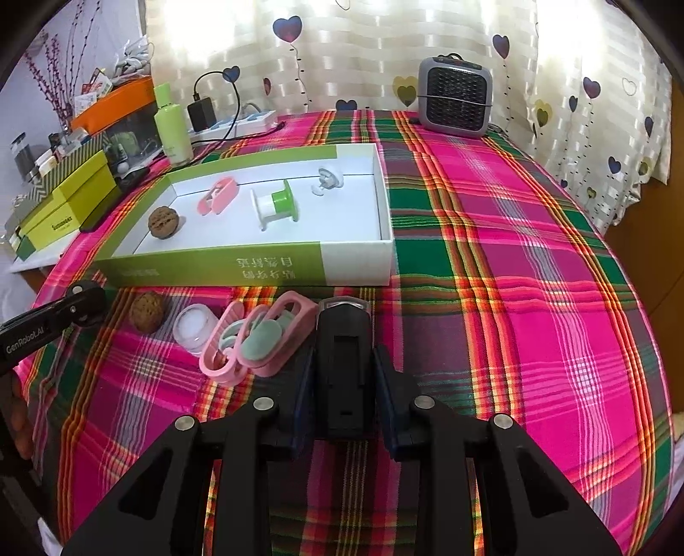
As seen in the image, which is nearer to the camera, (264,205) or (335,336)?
(335,336)

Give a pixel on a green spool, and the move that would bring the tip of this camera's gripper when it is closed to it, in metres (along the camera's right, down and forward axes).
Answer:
[278,203], offset (-0.046, -0.098, 0.055)

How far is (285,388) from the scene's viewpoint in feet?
0.283

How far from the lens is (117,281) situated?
0.549ft

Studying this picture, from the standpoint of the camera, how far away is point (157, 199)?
229 mm

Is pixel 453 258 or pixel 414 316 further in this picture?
pixel 453 258

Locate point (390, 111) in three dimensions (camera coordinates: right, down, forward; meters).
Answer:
(0.102, -0.359, 0.446)

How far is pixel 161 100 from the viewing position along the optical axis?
262 mm

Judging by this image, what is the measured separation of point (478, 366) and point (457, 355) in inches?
0.52

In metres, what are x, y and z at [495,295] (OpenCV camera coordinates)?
(0.098, 0.005, 0.146)

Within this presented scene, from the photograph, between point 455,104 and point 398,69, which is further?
point 398,69

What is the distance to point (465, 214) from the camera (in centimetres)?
20.1

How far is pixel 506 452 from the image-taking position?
1.99 inches

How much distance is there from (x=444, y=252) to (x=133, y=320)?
215 mm

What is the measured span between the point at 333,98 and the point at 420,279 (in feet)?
1.640

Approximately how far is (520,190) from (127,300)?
40.4cm

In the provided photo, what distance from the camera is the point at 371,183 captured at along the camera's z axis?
23.3cm

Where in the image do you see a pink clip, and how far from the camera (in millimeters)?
(218, 195), 217 millimeters

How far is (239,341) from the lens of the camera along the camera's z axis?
0.396 feet
